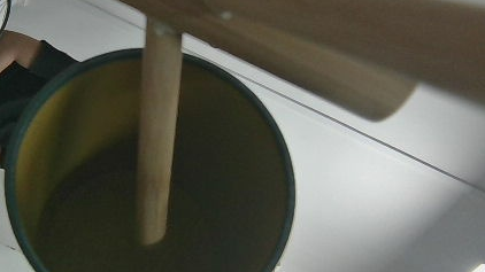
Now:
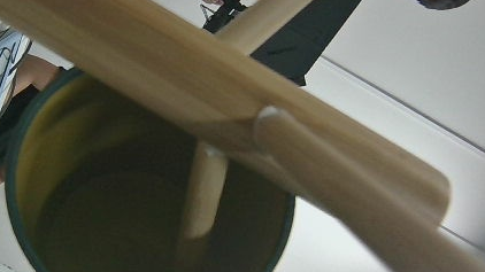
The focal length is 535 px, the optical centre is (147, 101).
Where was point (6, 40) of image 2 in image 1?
out of view
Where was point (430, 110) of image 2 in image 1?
hidden
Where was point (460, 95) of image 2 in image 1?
hidden
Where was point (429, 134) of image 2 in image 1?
hidden
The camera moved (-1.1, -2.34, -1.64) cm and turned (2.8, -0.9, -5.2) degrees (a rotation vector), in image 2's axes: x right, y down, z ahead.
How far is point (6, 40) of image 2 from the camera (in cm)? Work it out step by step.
In image 1: out of view, so can't triangulate
Depth ≈ 100.1 cm
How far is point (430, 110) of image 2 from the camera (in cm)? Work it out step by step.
In image 1: hidden, so can't triangulate
Depth ≈ 232.7 cm
